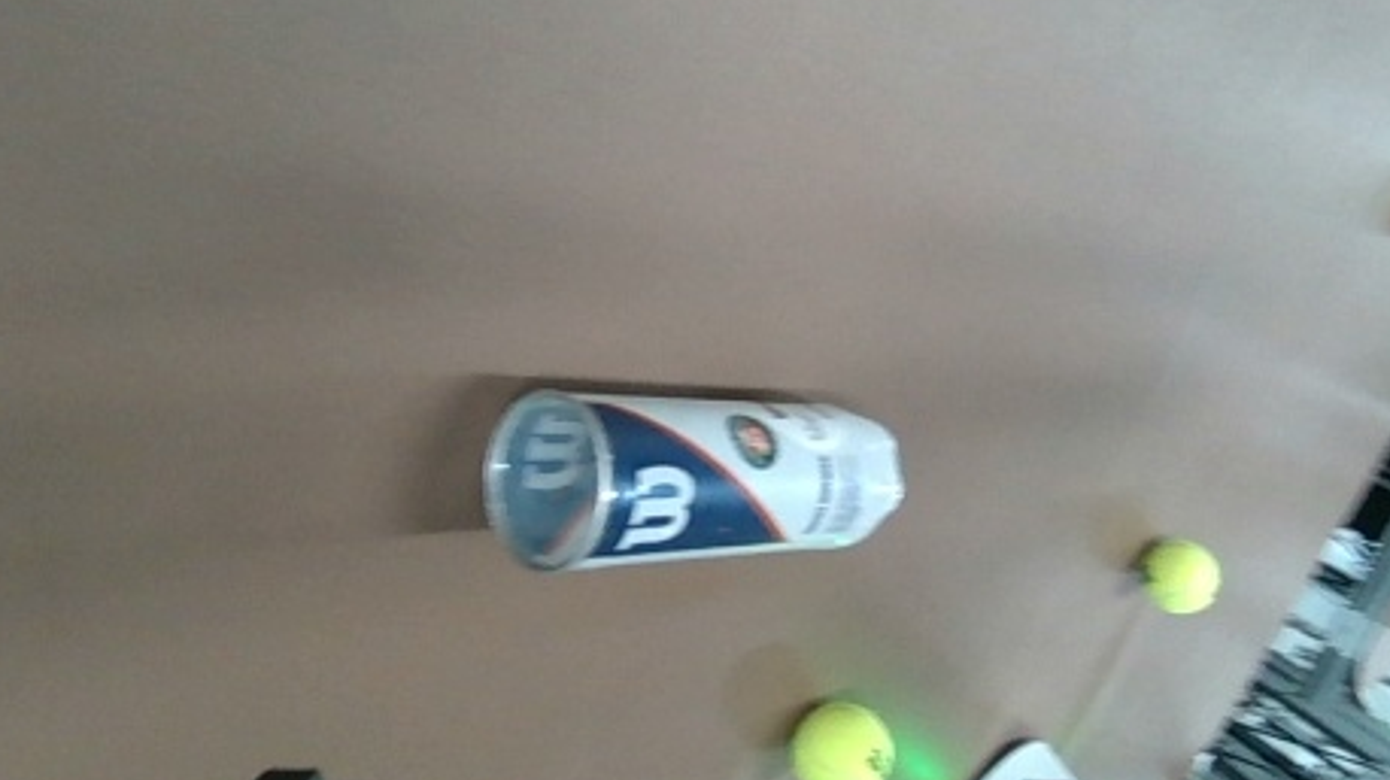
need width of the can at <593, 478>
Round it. About 7 cm.
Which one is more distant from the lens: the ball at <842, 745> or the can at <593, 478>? The ball.
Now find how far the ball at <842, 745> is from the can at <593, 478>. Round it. About 38 cm.
